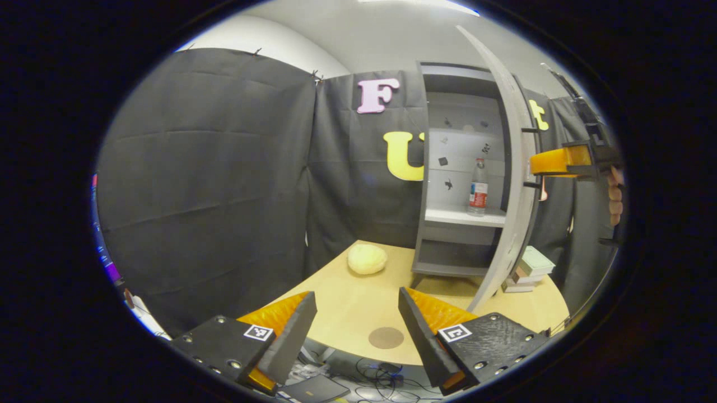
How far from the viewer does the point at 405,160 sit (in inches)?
38.88

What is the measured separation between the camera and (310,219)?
123.6 cm

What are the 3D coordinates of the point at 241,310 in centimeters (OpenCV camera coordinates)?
(-74.4, 78.0, 75.8)

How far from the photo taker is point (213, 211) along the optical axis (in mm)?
685

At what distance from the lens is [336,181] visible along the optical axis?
1148mm

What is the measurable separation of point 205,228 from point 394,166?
1.108 meters

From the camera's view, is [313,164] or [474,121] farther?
[313,164]

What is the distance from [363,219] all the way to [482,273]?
78.8 centimetres

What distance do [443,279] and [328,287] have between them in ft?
1.705

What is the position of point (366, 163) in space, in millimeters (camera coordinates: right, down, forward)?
(54, -285, 1077)

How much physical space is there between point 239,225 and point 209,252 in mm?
251

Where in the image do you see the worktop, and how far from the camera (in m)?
(348, 302), 0.573 m

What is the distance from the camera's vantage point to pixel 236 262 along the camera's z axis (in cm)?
78.9

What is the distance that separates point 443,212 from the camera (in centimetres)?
61.5

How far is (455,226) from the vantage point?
0.771m

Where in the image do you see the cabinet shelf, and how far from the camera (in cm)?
(448, 215), 57.4 cm

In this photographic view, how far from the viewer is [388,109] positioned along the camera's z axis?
1000 mm

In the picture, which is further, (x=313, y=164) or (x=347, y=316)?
(x=313, y=164)
